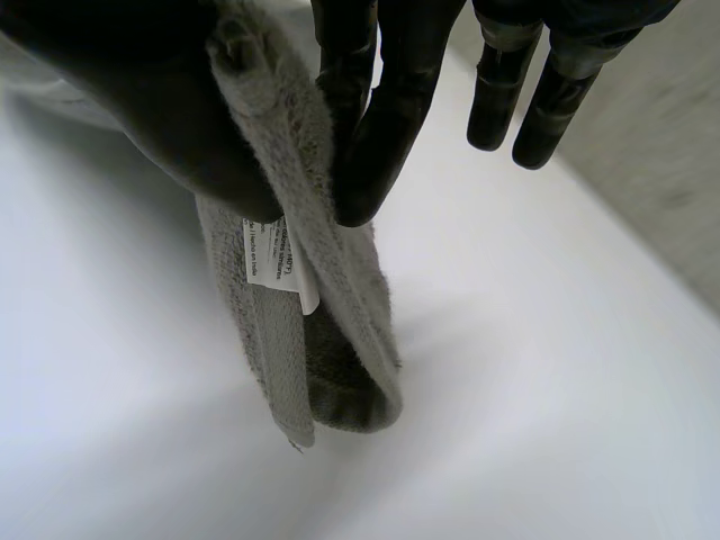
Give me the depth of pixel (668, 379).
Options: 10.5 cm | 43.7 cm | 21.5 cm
43.7 cm
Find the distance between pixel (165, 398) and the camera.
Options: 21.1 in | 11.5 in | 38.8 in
11.5 in
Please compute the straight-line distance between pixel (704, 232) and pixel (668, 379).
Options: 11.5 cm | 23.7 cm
23.7 cm
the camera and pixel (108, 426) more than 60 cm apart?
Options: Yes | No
No
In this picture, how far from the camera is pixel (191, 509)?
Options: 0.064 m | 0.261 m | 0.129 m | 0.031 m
0.261 m
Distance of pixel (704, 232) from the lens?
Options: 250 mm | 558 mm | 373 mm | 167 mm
558 mm
